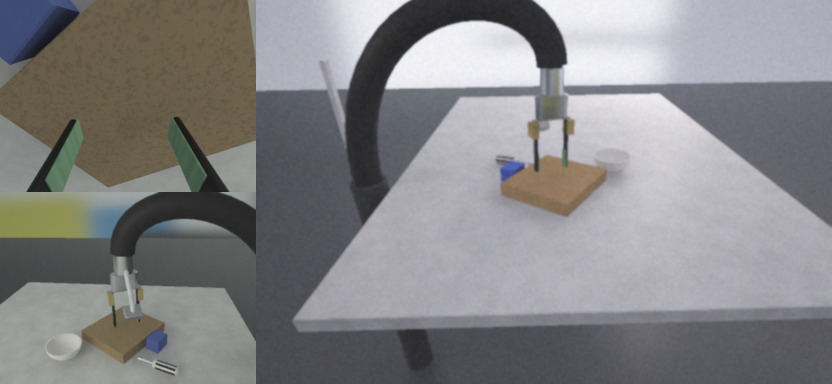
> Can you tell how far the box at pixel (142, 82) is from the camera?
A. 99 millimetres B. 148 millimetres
A
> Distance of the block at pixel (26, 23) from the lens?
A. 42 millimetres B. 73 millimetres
B
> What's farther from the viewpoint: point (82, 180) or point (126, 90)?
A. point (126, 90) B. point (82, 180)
B
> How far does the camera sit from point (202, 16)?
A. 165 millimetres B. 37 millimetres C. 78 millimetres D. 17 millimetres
C
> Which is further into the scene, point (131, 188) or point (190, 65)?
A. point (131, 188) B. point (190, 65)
A
